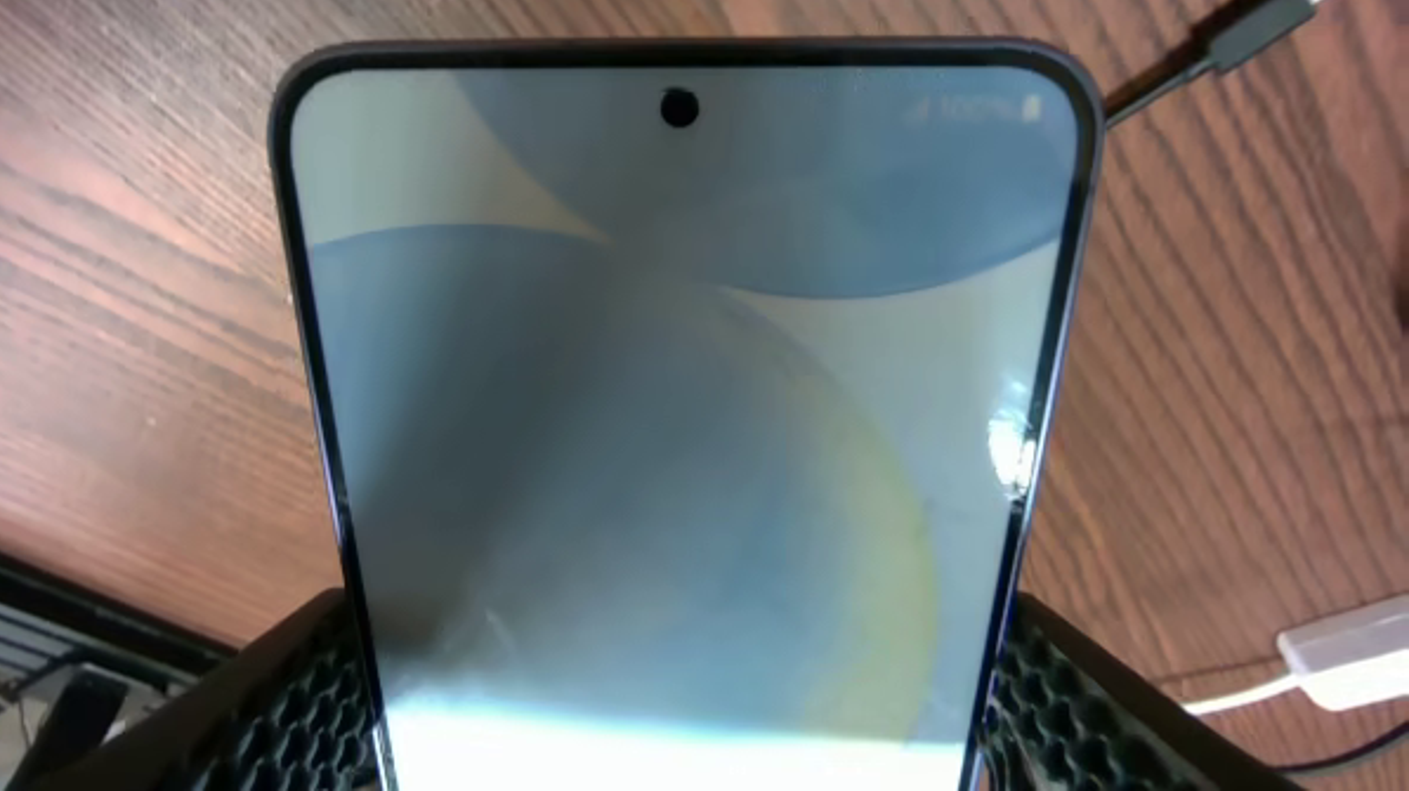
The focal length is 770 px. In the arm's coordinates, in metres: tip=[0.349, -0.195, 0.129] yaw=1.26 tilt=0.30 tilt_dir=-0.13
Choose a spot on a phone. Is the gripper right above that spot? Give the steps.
Phone: at (678, 390)
Where the gripper would land: (648, 638)
Gap right in the image ≈ 0.003 m
Gap up in the image ≈ 0.036 m
Image right, in the arm's axes = (cos(yaw), sin(yaw)) = (cos(1.26), sin(1.26)) = (0.306, 0.952)
Image up, in the arm's axes = (-sin(yaw), cos(yaw)) = (-0.952, 0.306)
Move = gap right · image right + gap up · image up = 0.003 · (0.306, 0.952) + 0.036 · (-0.952, 0.306) = (-0.033, 0.014) m
New position = tip + move = (0.349, -0.195) + (-0.033, 0.014) = (0.316, -0.181) m
Distance to move = √((-0.033)² + 0.014²) = 0.036 m
Lined up (within 0.02 m)? 0.036 ≥ 0.02, so no
